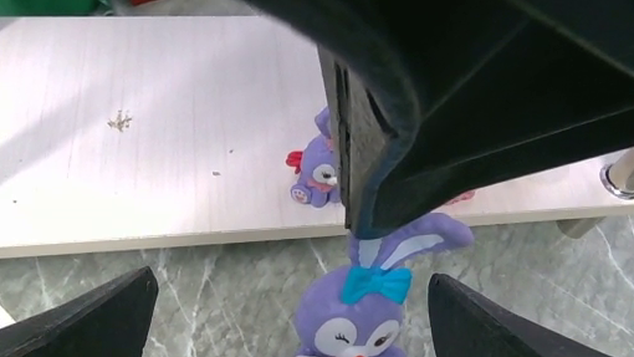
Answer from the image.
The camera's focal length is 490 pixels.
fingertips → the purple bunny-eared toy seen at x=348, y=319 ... 0.022 metres.
